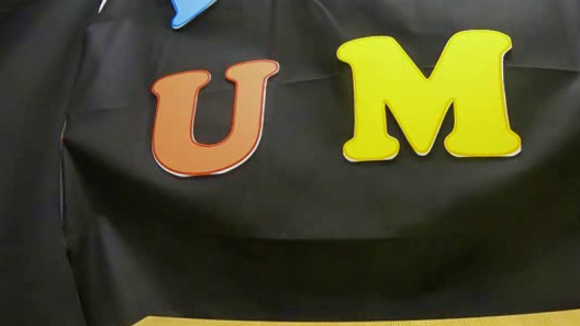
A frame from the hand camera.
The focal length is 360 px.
Camera-to-surface at x=216, y=94 range (mm)? Roughly is fine. Answer: About 733 mm.
The surface at x=216, y=94 is how far from the surface at x=210, y=315 (mm)? Roughly is fine. Answer: Looks like 535 mm.
Which sits in front relative to the camera, the surface at x=156, y=242 or the surface at x=530, y=111? Answer: Should be the surface at x=530, y=111.
In this picture, how far from the camera is the surface at x=332, y=236 (mm)? Roughly is fine. Answer: 636 mm or so.
distance from camera to the surface at x=469, y=221 (mm)? Roughly is fine. Answer: It's about 572 mm away.
Checking: how far is the surface at x=91, y=169 from my camera right now (mm)? Roughly is fine. Answer: It's roughly 791 mm from the lens.
Is the separation between the surface at x=210, y=315 and the camera under 1000 mm? Answer: Yes
